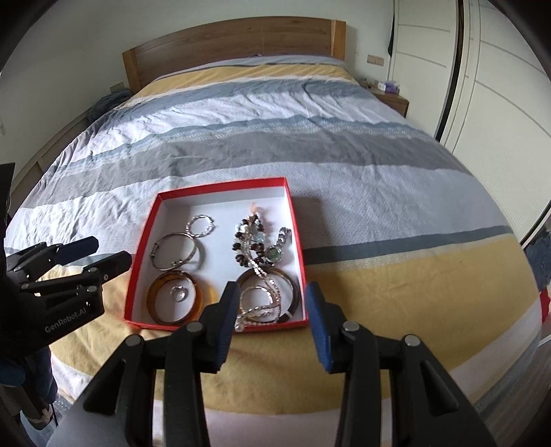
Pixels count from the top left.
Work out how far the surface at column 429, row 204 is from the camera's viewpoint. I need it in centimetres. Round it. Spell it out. thirty centimetres
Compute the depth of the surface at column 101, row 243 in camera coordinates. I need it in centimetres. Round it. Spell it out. twenty-eight centimetres
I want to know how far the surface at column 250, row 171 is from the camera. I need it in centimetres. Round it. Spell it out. thirty-seven centimetres
